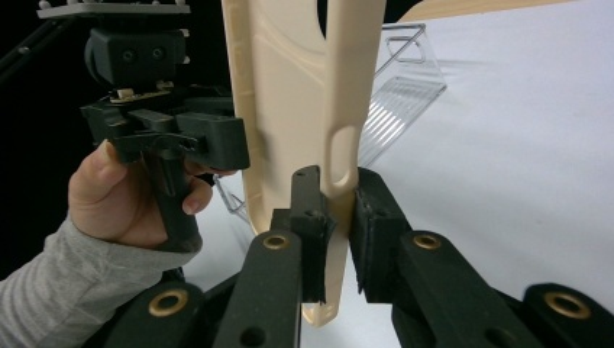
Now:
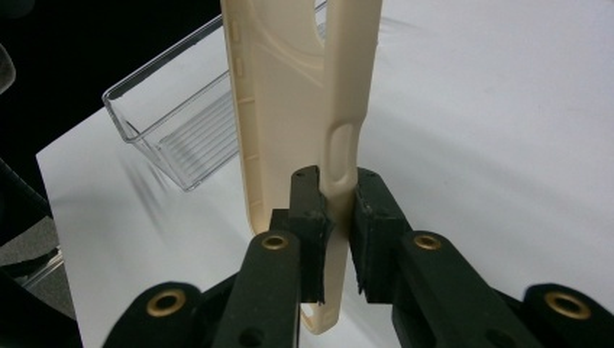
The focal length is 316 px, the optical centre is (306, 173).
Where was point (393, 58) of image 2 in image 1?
[463, 99]
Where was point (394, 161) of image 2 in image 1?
[476, 203]
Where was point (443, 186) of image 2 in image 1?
[536, 225]
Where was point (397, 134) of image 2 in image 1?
[476, 174]
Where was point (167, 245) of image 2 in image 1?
hidden
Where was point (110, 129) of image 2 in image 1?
[223, 201]
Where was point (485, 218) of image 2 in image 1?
[596, 258]
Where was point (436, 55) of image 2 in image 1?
[510, 87]
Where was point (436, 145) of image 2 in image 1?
[522, 181]
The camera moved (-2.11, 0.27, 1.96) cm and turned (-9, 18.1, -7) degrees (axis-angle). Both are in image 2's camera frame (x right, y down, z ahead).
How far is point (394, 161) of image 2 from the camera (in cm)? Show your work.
Same point in image 1: (476, 203)
Lens distortion: small
Without the rotation = (476, 203) rotated by (9, -18.1, 7) degrees = (361, 165)
Disparity in x = 361 - 394 = -33 px
Pixels from centre = 361 - 306 = 55 px
Depth = (focal length × move right - pixels from centre × move ahead) / disparity = (316 × (-2.11) - 55 × 1.96) / (-33) = (-666.76 - 107.8) / (-33) = -774.56 / (-33) = 23.5 cm
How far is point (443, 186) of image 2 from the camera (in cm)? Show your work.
Same point in image 1: (536, 225)
Lens distortion: small
Without the rotation = (536, 225) rotated by (9, -18.1, 7) degrees = (402, 188)
Disparity in x = 402 - 443 = -41 px
Pixels from centre = 402 - 306 = 96 px
Depth = (focal length × move right - pixels from centre × move ahead) / disparity = (316 × (-2.11) - 96 × 1.96) / (-41) = (-666.76 - 188.16) / (-41) = -854.92 / (-41) = 20.9 cm
